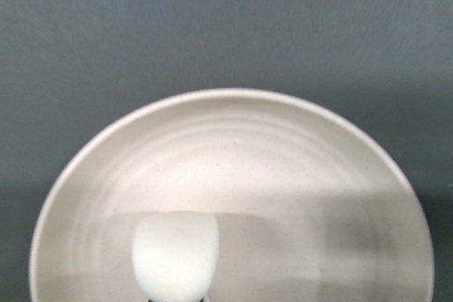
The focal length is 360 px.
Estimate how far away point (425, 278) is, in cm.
17.4
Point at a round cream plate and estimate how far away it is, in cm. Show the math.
Position in the image: (326, 247)
Opposite edges: (49, 195), (432, 251)
Apparent span = sqrt((432 - 49)^2 + (251 - 195)^2) = 387 px
True span ≈ 18.6 cm
Distance from the camera = focal length * true span / apparent span = 360 * 18.6 / 387 = 17.3 cm
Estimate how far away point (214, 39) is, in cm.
17.4
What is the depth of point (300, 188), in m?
0.185
